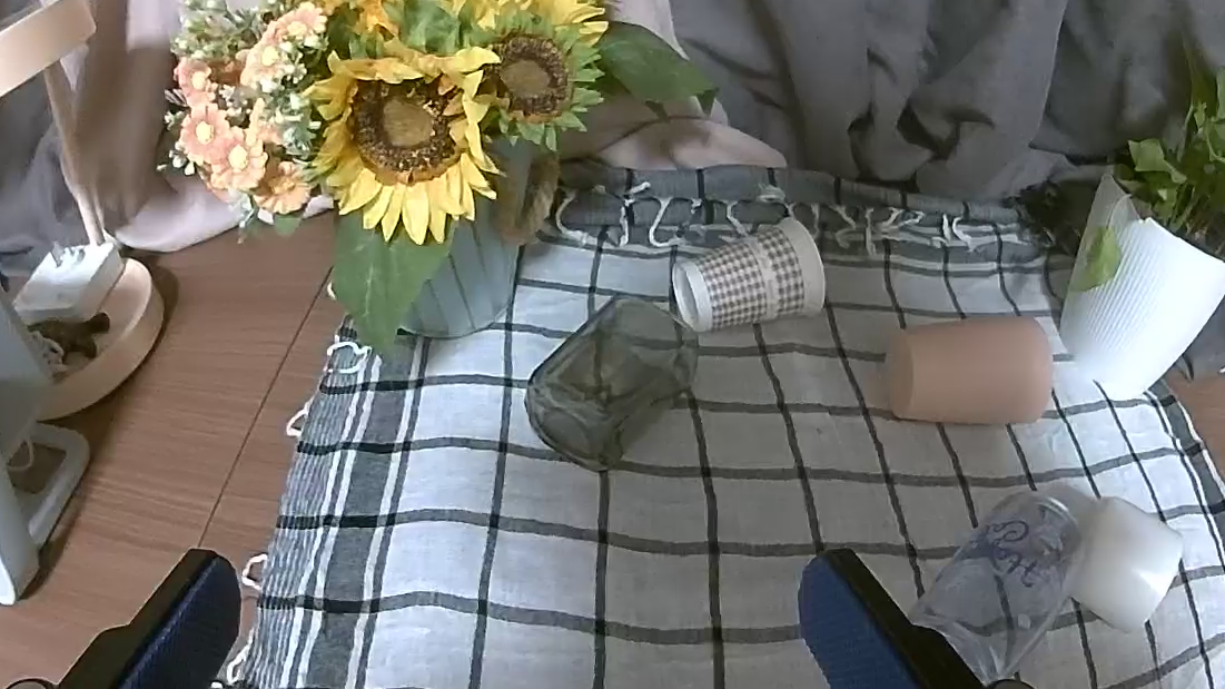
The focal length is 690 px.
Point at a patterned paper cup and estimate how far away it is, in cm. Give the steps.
Location: (770, 274)
Endpoints: (740, 240), (755, 322)
Size in pixels = √((755 - 740)² + (322 - 240)²) = 83 px
Real size ≈ 5.6 cm
Distance = focal length × real size / size in pixels = 690 × 5.6 / 83 = 46.6 cm
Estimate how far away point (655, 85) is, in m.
0.415
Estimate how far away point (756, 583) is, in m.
0.333
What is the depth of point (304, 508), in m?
0.384
